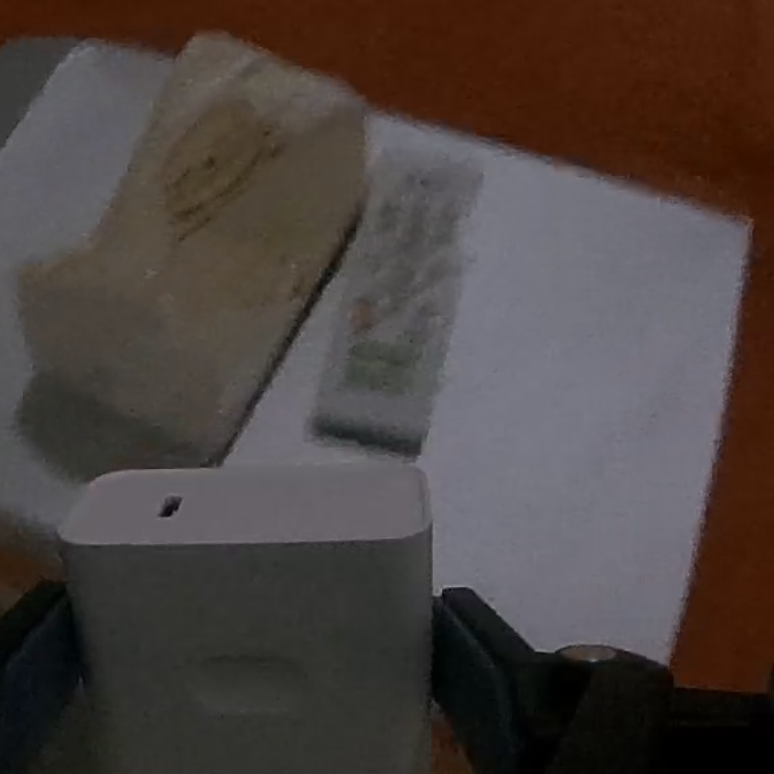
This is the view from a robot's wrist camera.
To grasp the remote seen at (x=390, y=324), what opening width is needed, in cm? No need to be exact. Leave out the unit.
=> 5
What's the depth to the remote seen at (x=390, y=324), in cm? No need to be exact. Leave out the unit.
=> 41
